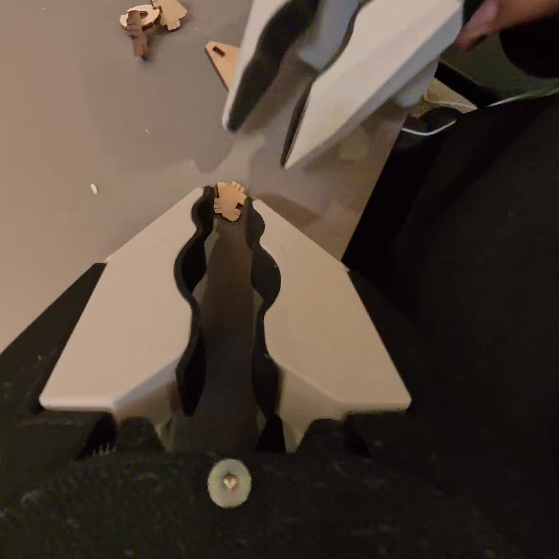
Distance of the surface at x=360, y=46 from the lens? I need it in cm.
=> 10.4
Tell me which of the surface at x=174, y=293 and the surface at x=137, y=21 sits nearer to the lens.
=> surface at x=174, y=293
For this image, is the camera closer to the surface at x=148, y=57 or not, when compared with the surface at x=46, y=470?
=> no
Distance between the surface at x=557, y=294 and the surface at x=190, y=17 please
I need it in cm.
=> 18.2
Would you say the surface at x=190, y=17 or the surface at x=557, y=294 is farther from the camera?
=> surface at x=190, y=17
